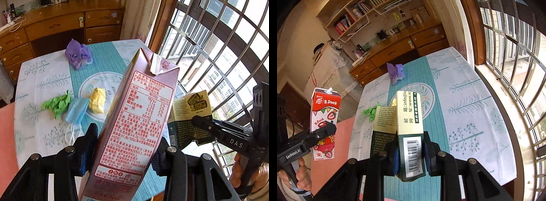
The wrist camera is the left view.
How long do you think the crumpled yellow paper at (98,102) is in millimetres? Write numbers in words. seventy-eight millimetres
Grasp planning: width of the crumpled yellow paper at (98,102) in millimetres? Write numbers in words. forty-four millimetres
